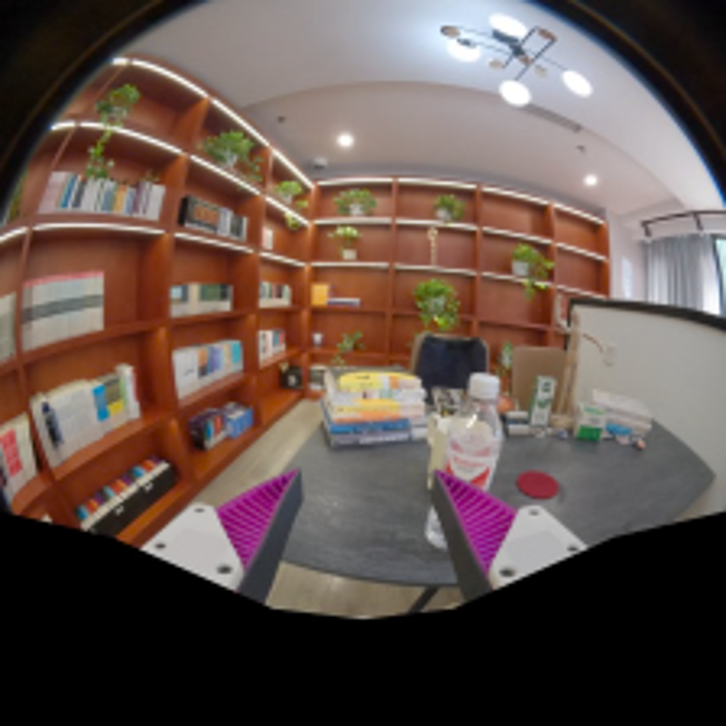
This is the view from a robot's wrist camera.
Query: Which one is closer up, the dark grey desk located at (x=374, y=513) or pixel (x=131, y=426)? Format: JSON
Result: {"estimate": "dark grey desk located at (x=374, y=513)"}
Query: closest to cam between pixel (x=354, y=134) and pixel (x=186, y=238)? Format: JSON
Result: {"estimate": "pixel (x=186, y=238)"}
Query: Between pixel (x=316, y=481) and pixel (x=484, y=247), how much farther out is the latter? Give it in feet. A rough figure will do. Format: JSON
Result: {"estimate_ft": 6}
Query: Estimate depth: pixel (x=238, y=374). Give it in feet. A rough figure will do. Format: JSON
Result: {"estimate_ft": 6}
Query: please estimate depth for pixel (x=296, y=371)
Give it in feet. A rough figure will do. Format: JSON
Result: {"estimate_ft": 10}
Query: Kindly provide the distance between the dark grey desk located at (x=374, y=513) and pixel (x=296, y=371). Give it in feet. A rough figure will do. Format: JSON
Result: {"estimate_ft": 9}
